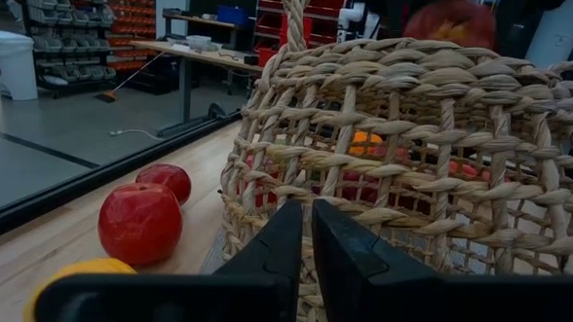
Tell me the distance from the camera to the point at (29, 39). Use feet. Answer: 8.6 feet
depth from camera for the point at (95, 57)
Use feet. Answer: 10.7 feet
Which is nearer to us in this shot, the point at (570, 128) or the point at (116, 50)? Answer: The point at (570, 128)
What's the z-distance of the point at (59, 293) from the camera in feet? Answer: 0.1 feet
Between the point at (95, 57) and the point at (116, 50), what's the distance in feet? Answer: 0.9 feet
